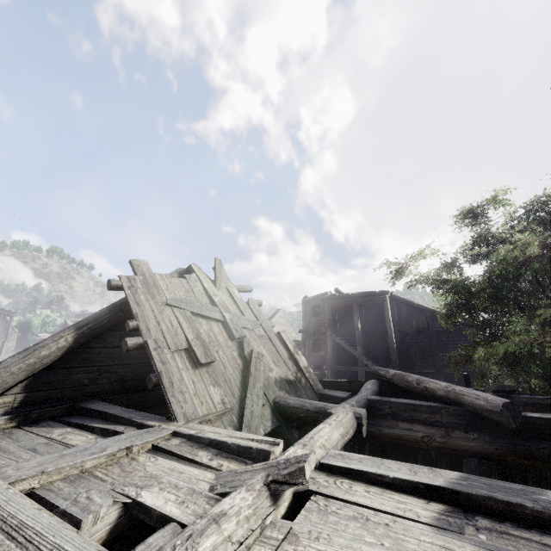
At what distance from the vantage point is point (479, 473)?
205 inches

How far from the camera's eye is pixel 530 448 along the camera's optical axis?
4938 mm

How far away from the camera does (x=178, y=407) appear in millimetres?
4371

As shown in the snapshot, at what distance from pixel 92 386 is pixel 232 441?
369cm

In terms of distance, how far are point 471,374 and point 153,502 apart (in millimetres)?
21974

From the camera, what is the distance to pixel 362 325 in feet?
74.6

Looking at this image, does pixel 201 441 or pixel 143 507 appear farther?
pixel 201 441

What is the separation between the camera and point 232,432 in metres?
3.72

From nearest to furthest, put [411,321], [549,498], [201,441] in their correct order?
[549,498] → [201,441] → [411,321]

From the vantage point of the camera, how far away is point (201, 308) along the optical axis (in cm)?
633

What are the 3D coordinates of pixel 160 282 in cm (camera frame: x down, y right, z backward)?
(17, -261, -625)

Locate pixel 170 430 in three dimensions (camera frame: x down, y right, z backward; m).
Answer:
(2.16, -1.46, -3.83)

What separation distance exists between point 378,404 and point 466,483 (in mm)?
3998

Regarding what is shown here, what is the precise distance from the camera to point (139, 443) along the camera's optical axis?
3410mm

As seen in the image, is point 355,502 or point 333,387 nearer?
point 355,502

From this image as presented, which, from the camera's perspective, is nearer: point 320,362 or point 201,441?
point 201,441

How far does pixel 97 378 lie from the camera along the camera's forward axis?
553 centimetres

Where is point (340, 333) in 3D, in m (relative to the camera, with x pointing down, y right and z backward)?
(4.83, 5.40, -22.89)

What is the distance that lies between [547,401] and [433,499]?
699cm

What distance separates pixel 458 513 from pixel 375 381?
6.48 m

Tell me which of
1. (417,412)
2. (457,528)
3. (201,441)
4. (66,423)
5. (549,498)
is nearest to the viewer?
(457,528)

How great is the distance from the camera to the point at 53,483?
8.43 feet

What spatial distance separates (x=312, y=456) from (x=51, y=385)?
4.91 meters
